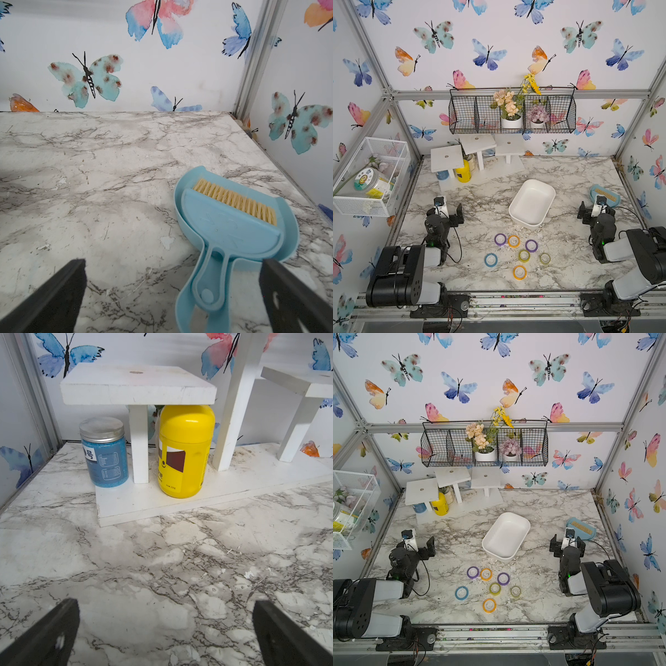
(1) Work out how far left or right the blue jar at column 103, row 454 is from the claw. Measure in centimeters. A rough figure will do. Digits only. Count left as positive.
Solution: 9
(2) Say how the jaws should travel, in their own frame, to arrive at the white stand at column 138, row 385. Measure in centimeters. A rough figure will do. Digits only. Count left and down and forward as positive.
Solution: (3, -10, 14)
(3) Give the distance from the end effector fingertips to the yellow bottle at column 184, row 452. Measure in centimeters. A rough figure will do. Digits only.
Solution: 18
(4) Point the gripper at the blue jar at column 103, row 454: going by the camera picture, up or down?
Solution: up
(5) How far must you still advance to be level with the blue jar at column 103, row 454 (centimeters)? A rough figure will do. Digits only.
Solution: 20
